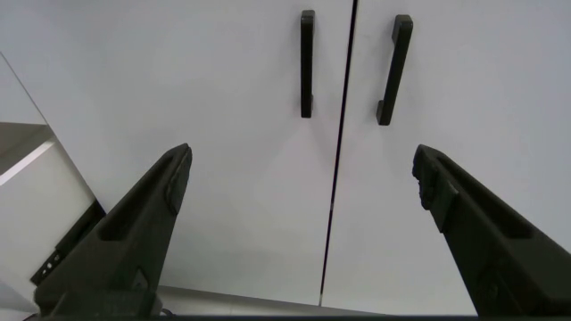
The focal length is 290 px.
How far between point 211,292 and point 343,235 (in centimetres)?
36.8

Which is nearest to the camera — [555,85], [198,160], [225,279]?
[555,85]

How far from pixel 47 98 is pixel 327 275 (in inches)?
19.71

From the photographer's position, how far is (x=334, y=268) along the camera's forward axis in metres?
0.505

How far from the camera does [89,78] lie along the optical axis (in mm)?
338

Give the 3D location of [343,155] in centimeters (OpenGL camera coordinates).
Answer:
(7.4, 0.6, -36.2)

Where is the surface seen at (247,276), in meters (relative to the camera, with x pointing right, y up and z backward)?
(-0.072, -0.232, -0.576)

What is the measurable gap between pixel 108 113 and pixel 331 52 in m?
0.289

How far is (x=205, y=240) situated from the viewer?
521mm

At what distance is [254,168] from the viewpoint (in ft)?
1.300

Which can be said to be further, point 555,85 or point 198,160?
point 198,160

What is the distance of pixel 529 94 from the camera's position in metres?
0.282

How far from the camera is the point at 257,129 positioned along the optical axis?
0.355m

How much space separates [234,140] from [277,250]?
0.760 ft

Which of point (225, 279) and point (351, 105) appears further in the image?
point (225, 279)

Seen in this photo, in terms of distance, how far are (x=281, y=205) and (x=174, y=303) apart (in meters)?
0.398

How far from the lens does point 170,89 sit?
33.5 cm

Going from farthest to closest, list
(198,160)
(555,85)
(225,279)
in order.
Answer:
1. (225,279)
2. (198,160)
3. (555,85)

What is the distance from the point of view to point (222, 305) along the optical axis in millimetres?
628

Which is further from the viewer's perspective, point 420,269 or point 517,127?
point 420,269

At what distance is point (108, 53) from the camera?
0.315 m

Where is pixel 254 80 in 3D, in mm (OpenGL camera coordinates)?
(-32, 87, -314)

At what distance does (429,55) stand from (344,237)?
0.289 metres
